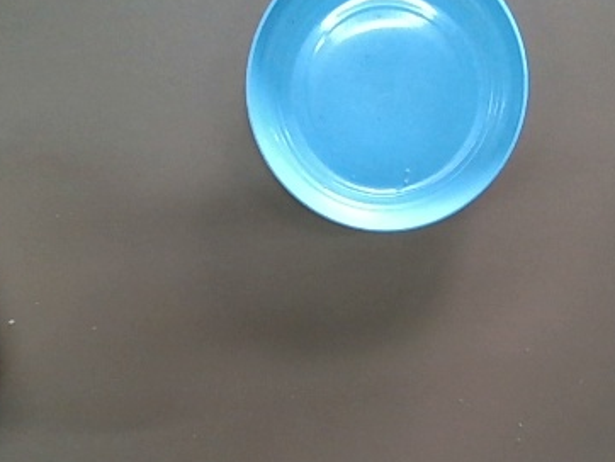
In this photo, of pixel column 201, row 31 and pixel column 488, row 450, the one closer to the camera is pixel column 201, row 31.
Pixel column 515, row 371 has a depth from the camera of 55.0 cm.
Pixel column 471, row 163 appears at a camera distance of 48.9 cm.
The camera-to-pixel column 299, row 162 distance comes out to 49.6 cm.
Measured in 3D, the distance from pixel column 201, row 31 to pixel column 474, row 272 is 27.6 cm.
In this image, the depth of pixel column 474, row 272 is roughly 52.8 cm.
